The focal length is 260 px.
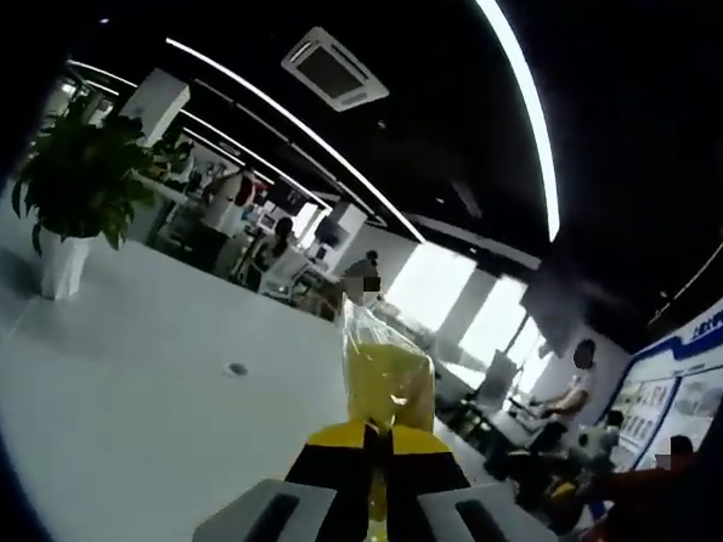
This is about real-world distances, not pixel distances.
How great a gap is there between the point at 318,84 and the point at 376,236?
4.39m

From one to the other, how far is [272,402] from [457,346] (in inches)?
166.46

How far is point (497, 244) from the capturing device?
3.72 meters

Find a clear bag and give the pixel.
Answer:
(388, 377)

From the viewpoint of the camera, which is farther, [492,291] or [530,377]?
[492,291]

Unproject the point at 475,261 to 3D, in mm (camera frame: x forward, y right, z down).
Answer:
(4639, 2192, -214)

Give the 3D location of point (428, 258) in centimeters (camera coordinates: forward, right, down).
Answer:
(523.1, 137.9, -27.7)

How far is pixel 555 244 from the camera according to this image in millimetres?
740

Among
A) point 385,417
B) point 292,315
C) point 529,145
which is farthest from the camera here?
point 529,145

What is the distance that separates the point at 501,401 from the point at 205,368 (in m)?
1.15

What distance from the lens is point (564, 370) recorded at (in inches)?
109.33

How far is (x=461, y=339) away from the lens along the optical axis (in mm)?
4100

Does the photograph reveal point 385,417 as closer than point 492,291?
Yes

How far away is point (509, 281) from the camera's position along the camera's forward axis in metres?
4.08

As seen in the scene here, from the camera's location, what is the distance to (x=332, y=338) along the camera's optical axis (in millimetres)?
1013

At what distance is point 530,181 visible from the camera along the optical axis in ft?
7.36

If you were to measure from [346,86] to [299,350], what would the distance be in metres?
2.31

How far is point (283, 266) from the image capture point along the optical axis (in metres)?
2.54
